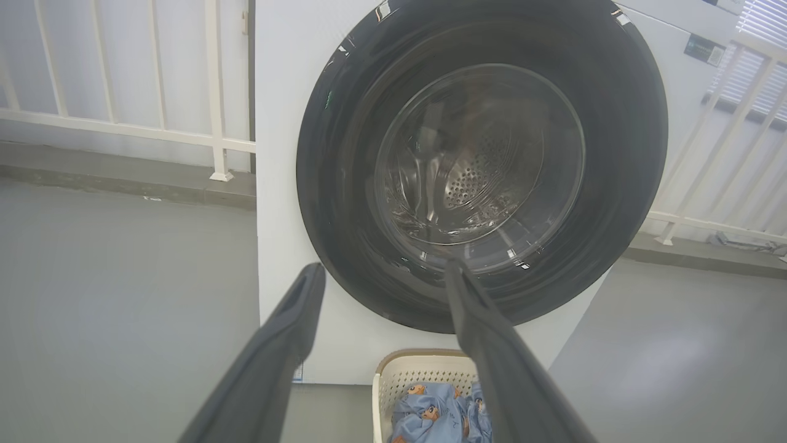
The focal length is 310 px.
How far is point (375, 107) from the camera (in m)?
0.342
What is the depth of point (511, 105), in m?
0.384
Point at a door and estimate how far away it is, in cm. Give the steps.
Pixel: (344, 154)
Edges: (296, 166), (663, 166)
Span in pixels = 663 - 296 = 367 px
Physical span ~ 45.4 cm
Depth = focal length * physical span / span in pixels = 310 * 45.4 / 367 = 38.3 cm
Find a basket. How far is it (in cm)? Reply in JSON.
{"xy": [394, 369], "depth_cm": 53.1}
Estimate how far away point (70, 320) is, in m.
0.604
